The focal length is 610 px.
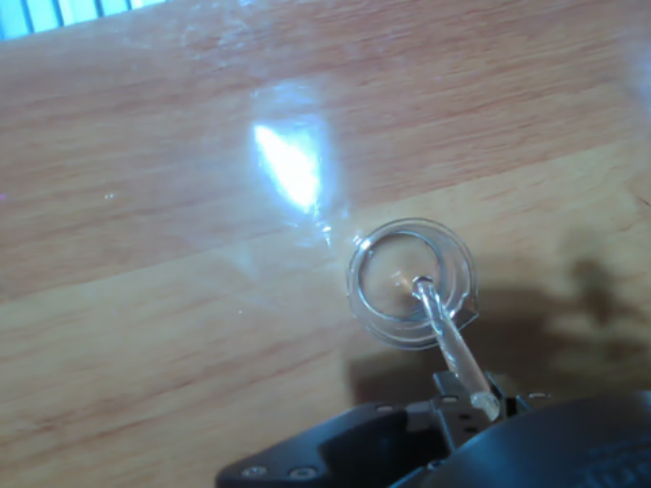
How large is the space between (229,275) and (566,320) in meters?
0.234

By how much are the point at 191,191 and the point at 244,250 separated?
0.052 meters

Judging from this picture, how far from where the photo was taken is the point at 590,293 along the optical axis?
41.5 cm

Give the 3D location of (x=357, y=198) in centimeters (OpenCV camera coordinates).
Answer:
(2.2, -3.1, 41.6)

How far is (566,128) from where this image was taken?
411 millimetres

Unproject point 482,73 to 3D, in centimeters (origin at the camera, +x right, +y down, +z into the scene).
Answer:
(10.6, -11.6, 41.2)

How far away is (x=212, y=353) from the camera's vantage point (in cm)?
42.2

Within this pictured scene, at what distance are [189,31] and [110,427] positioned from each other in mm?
270

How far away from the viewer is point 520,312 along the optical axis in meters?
0.417

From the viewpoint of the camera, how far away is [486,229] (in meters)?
0.415

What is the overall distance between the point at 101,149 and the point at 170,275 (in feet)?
0.310

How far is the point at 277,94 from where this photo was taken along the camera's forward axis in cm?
41.5

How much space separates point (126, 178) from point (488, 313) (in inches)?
10.28

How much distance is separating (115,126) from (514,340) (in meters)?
0.305

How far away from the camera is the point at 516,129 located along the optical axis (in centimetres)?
41.2

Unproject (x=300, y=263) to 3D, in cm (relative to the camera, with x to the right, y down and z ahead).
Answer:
(-1.7, 1.3, 41.9)

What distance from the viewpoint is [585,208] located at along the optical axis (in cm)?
41.3

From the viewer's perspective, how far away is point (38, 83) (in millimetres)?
418
